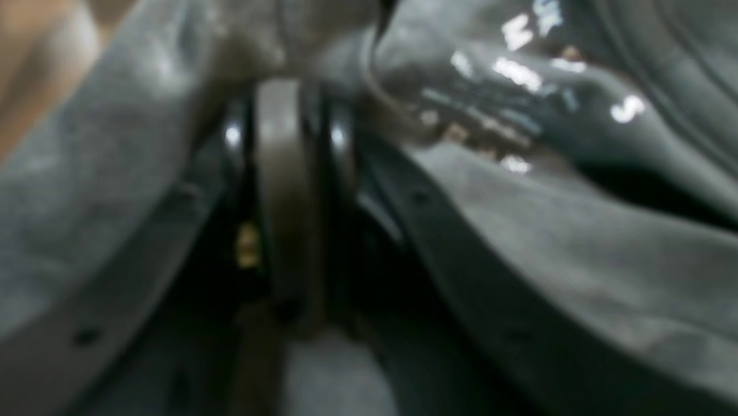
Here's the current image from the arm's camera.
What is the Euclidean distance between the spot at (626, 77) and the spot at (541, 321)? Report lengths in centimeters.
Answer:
8.9 centimeters
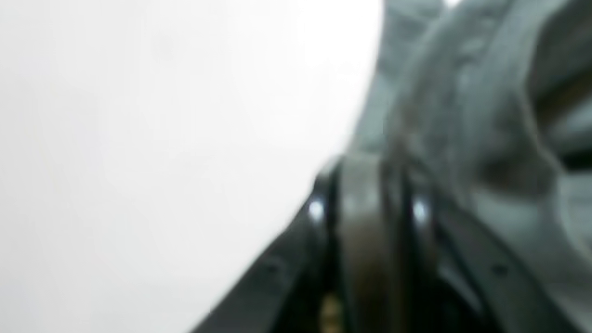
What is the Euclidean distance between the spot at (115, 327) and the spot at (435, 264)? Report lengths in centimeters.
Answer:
13.4 centimeters
